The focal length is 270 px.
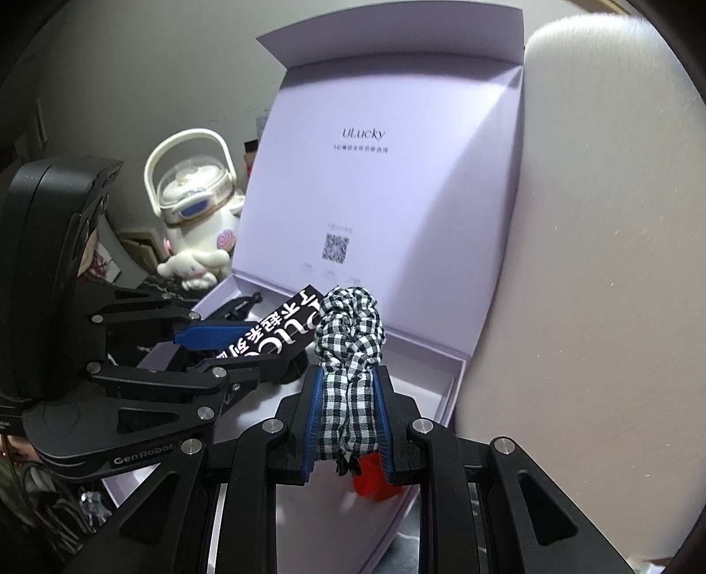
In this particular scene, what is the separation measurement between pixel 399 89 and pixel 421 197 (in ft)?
0.30

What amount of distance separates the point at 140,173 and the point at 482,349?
0.94 meters

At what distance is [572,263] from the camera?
0.247 ft

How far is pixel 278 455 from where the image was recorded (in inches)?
2.71

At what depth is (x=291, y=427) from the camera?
7.8cm

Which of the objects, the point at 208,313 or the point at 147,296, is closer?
the point at 147,296

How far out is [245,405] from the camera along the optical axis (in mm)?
203

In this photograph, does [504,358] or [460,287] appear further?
[460,287]

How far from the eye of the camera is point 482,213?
14.5cm

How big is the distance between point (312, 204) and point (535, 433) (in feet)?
0.68

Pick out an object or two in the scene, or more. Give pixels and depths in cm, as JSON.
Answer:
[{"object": "upright lid", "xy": [375, 177], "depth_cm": 17.3}, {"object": "scrunchie", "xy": [351, 345], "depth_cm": 12.1}, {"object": "lip gloss box", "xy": [274, 340], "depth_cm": 14.8}]

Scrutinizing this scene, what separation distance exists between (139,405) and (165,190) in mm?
230

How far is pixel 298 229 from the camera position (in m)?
0.21

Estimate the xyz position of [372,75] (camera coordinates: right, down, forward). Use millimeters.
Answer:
(20, -182, 163)

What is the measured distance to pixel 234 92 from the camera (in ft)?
1.17

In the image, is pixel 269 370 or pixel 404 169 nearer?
pixel 269 370

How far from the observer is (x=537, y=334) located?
100 mm

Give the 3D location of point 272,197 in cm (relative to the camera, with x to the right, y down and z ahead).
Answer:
(-6.5, -8.9, 21.6)
